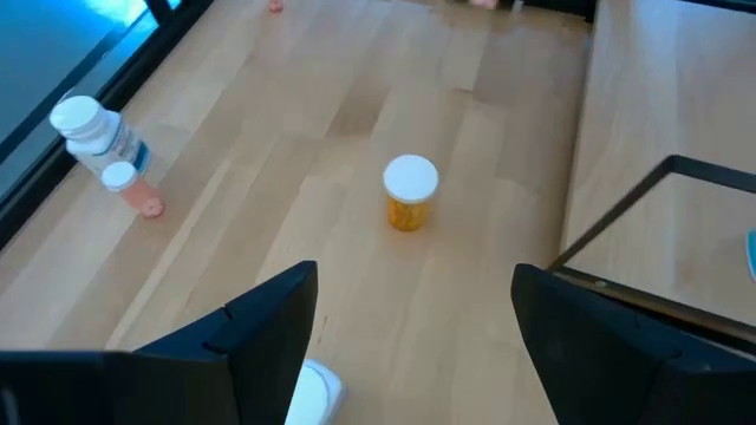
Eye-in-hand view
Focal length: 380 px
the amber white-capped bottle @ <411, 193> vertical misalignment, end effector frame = 0.03 metres down
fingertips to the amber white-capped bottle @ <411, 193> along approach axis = 0.20 metres
